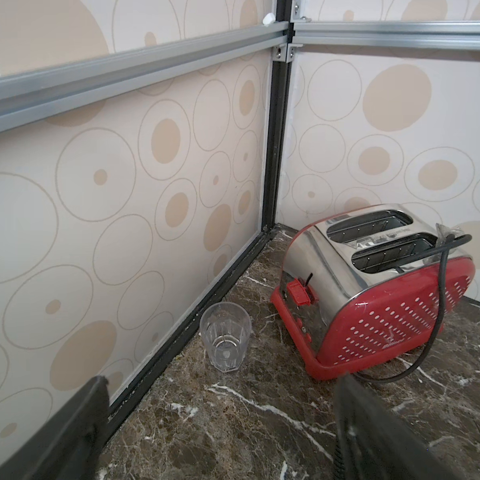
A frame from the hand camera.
Query: need to line the fingers up with the red toaster @ [354, 299], which way, left or right?
Result: right
Query: Would the gripper still be short of the red toaster @ [354, 299] after advancing 30 centimeters in the direction it points? Yes or no?
Result: no
